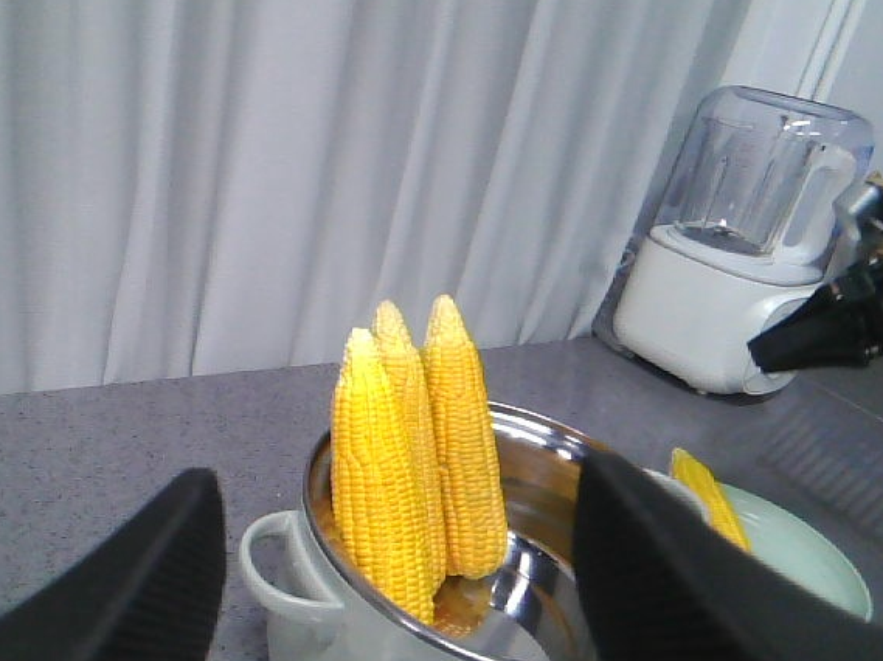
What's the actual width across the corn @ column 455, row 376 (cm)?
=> Something like 3.7 centimeters.
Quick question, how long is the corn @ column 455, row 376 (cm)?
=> Best guess, 18.0 centimeters.
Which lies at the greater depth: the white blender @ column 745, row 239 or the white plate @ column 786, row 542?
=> The more distant is the white blender.
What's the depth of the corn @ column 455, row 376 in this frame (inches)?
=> Roughly 19.4 inches from the viewpoint.
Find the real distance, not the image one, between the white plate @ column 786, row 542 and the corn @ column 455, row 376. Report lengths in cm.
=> About 40.1 centimeters apart.
